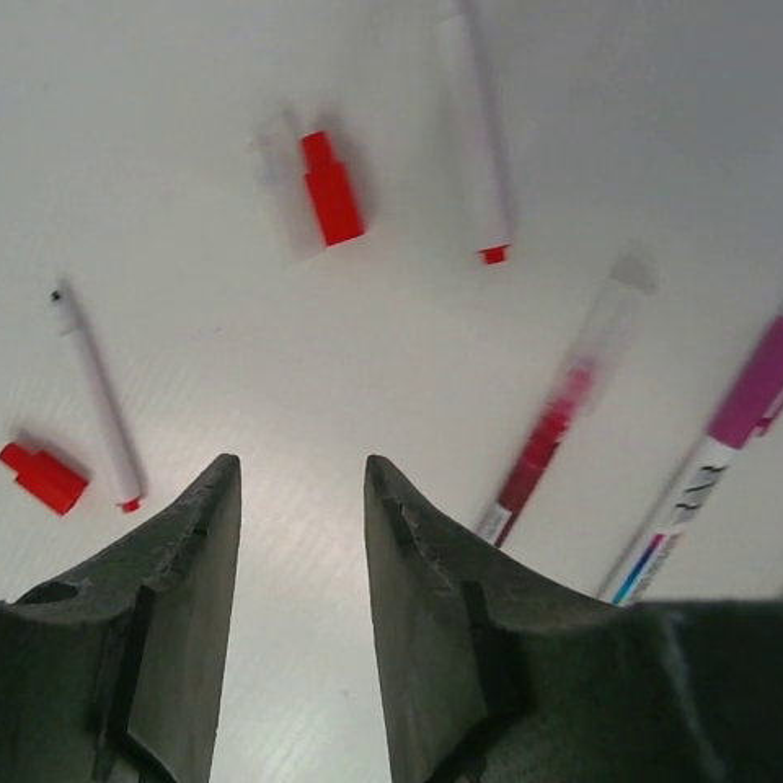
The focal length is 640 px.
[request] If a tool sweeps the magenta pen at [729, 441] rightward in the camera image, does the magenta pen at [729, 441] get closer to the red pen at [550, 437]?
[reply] No
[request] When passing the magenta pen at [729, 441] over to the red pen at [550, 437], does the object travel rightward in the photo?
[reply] No
